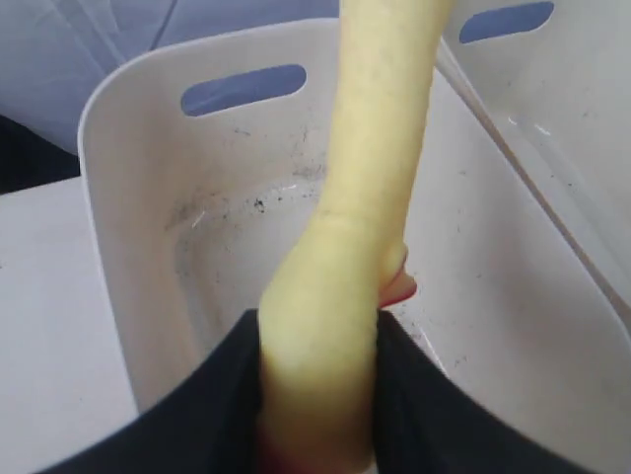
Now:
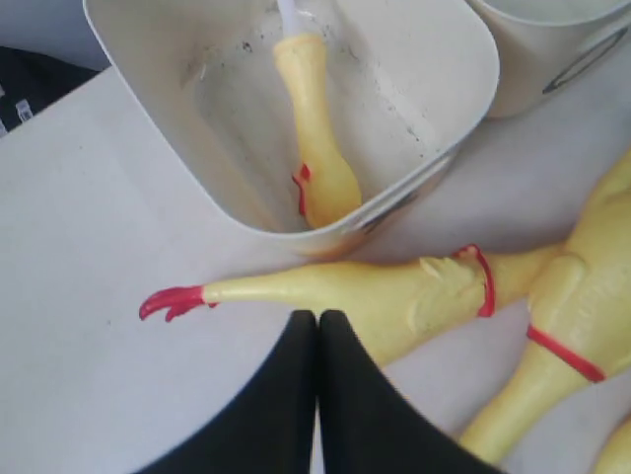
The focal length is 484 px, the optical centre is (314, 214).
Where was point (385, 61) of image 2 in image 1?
[424, 281]
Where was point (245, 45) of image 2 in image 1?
[258, 203]
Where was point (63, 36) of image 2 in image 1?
[42, 112]
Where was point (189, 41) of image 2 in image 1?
[194, 183]
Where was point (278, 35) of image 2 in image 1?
[300, 202]
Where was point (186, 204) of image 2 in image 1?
[113, 395]
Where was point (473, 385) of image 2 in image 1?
out of view
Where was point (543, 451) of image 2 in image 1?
out of view
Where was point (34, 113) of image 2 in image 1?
out of view
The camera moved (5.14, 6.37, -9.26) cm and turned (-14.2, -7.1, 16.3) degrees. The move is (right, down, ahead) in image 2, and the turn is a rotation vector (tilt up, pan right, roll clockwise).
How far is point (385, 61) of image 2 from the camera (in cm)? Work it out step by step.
In image 1: (424, 281)
Lens distortion: small
Corrected for the turn = (424, 281) rotated by (14.2, 7.1, -16.3) degrees = (487, 118)
Disparity in x = 487 - 385 = 102 px
Pixels from centre = 487 - 314 = 173 px
Depth = (focal length * move right - pixels from centre * move ahead) / disparity = (484 * 5.14 - 173 * (-9.26)) / 102 = (2487.76 - (-1601.98)) / 102 = 4089.74 / 102 = 40.1 cm
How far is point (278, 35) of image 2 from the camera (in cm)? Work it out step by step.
In image 1: (300, 202)
Lens distortion: small
Corrected for the turn = (300, 202) rotated by (14.2, 7.1, -16.3) degrees = (340, 76)
Disparity in x = 340 - 278 = 62 px
Pixels from centre = 340 - 314 = 26 px
Depth = (focal length * move right - pixels from centre * move ahead) / disparity = (484 * 5.14 - 26 * (-9.26)) / 62 = (2487.76 - (-240.76)) / 62 = 2728.52 / 62 = 44.0 cm
